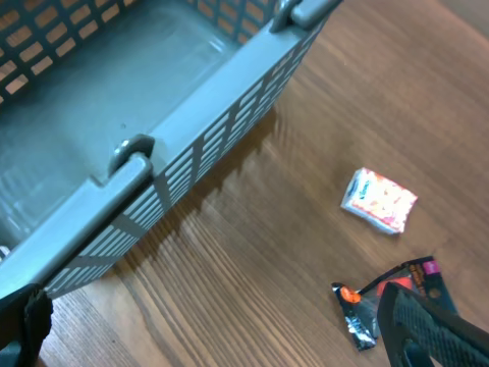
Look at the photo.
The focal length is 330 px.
For a straight-on approach to the blue-grey plastic basket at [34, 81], shift the end effector 0.217 metres to the left and 0.010 metres up.
The approach depth from the fingertips to the blue-grey plastic basket is about 0.338 metres.
